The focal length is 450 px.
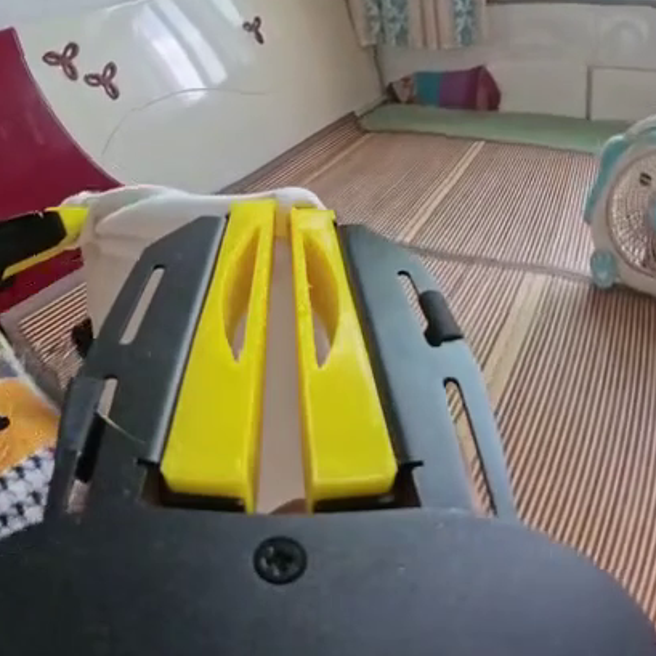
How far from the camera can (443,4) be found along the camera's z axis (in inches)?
51.62

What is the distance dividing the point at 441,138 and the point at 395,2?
0.589 m

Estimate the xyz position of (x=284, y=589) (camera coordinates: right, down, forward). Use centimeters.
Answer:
(-0.5, 3.2, 5.0)

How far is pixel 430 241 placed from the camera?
995mm

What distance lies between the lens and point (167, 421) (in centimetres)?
7.0

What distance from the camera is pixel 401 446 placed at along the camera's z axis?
0.233 feet

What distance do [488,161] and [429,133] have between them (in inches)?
12.96

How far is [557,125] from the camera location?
1398mm

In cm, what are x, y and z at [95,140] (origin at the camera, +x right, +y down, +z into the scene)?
(-52.1, -39.6, 85.0)

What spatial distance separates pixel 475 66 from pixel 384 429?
1847 millimetres

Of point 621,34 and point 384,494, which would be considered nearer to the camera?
point 384,494

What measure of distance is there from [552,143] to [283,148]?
0.897 m

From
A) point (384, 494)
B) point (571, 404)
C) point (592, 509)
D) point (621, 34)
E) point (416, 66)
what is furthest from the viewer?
point (416, 66)

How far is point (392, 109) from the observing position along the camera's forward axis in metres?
1.683

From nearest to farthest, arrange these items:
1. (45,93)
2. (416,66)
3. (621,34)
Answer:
(45,93) → (621,34) → (416,66)

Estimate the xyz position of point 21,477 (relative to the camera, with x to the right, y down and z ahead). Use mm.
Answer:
(-392, 219, 505)

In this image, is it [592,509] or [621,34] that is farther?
[621,34]

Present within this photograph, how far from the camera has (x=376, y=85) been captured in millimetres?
1705

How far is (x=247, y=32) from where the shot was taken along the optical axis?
1.126 m

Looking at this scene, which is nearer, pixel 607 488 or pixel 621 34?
pixel 607 488

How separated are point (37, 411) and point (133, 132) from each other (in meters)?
0.674

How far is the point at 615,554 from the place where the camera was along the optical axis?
45.8 cm

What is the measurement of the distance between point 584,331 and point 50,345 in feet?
3.245
